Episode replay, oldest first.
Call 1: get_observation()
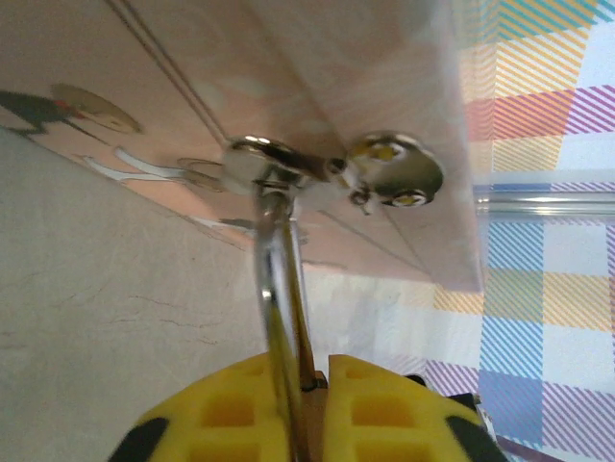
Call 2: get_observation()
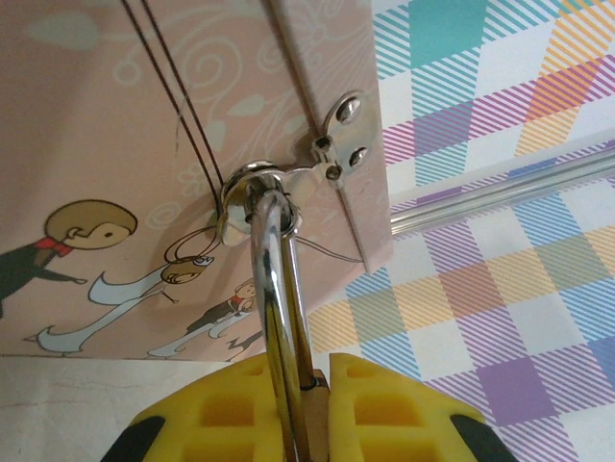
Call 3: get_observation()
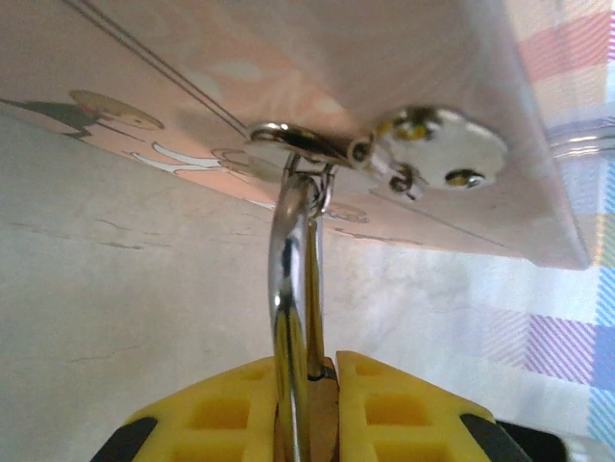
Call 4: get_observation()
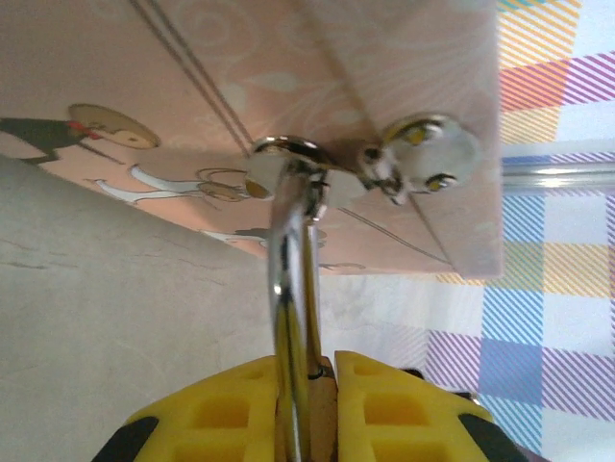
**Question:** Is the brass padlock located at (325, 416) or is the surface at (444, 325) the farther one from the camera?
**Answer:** The surface at (444, 325) is further.

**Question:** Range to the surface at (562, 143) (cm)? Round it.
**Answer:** Depth: 60 cm.

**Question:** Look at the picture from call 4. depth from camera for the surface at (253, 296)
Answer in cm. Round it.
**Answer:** Approximately 18 cm.

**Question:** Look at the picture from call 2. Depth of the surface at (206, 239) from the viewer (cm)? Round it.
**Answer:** Estimated at 8 cm.

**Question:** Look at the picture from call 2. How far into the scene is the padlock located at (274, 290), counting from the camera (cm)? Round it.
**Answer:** 5 cm or so.

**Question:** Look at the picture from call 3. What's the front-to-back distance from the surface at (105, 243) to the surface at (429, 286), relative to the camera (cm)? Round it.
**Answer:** By about 15 cm.

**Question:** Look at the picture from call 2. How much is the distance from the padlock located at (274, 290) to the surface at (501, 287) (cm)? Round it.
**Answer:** I get 72 cm.

